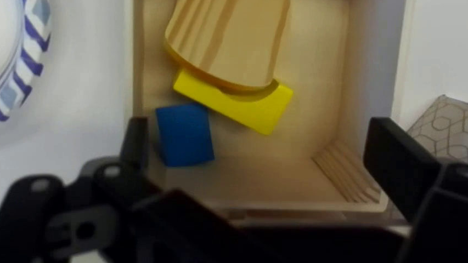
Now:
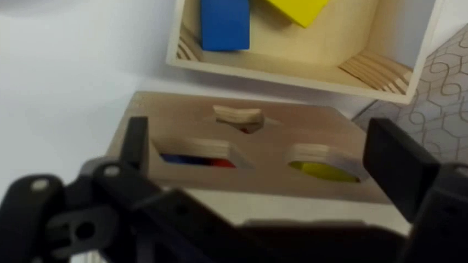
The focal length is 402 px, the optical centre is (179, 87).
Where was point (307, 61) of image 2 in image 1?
[279, 157]
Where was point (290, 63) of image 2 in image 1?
[260, 166]
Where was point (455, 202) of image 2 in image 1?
on the gripper
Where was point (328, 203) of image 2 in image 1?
out of view
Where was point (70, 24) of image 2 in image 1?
[31, 153]
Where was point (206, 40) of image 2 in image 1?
[169, 157]
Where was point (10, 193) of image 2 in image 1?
on the gripper
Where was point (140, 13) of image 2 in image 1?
[101, 133]
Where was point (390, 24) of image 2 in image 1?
[355, 119]
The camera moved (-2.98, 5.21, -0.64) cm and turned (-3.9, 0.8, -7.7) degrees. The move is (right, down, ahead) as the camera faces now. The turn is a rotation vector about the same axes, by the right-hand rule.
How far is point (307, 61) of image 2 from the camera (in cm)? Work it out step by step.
Match in image 1: (279, 157)
Lens distortion: small
With the camera's turn undone = (279, 157) rotated by (3.9, -0.8, 7.7) degrees = (264, 141)
Disparity in y = 141 − 61 = 80 px
Pixels from centre = 141 − 87 = 54 px
Depth = (focal length × move down − pixels from centre × move ahead) / disparity = (402 × 5.21 − 54 × (-0.64)) / 80 = (2094.42 − (-34.56)) / 80 = 2128.98 / 80 = 26.6 cm
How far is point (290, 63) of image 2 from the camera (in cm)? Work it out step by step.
Match in image 1: (260, 166)
Lens distortion: small
With the camera's turn undone = (260, 166) rotated by (3.9, -0.8, 7.7) degrees = (244, 147)
Disparity in y = 147 − 63 = 84 px
Pixels from centre = 147 − 87 = 60 px
Depth = (focal length × move down − pixels from centre × move ahead) / disparity = (402 × 5.21 − 60 × (-0.64)) / 84 = (2094.42 − (-38.4)) / 84 = 2132.82 / 84 = 25.4 cm
